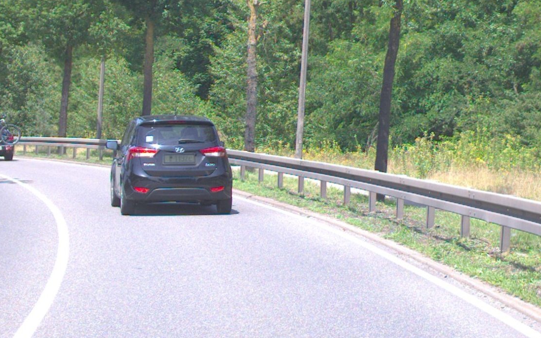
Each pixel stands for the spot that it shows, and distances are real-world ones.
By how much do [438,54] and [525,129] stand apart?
21.1ft

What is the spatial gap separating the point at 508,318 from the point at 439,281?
112 inches

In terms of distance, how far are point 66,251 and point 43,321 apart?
663cm

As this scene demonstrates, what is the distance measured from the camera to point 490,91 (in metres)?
57.7

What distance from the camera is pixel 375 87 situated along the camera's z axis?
188 ft

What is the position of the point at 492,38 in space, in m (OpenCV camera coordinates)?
(7.56, -4.41, 57.02)

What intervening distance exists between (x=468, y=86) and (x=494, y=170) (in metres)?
20.8

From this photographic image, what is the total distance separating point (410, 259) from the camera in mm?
18732

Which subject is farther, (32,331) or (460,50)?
(460,50)

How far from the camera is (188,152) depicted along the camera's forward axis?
2577 cm

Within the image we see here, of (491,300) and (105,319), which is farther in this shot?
(491,300)

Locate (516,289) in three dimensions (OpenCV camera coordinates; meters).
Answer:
(2.15, 1.04, 14.59)

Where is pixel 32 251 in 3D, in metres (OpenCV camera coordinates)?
(-2.83, 0.98, 20.10)

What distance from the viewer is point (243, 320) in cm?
1318

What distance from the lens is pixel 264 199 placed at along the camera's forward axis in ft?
103

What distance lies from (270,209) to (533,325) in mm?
15644

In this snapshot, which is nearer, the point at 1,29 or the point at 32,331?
the point at 32,331

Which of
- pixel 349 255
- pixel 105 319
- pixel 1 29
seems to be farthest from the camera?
pixel 1 29

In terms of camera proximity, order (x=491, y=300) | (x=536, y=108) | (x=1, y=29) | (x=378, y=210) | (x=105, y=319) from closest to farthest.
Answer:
(x=105, y=319), (x=491, y=300), (x=378, y=210), (x=536, y=108), (x=1, y=29)

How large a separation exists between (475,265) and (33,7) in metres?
47.2

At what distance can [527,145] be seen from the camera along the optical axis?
4516cm

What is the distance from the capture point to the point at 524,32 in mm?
55865

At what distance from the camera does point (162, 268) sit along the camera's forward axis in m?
17.9
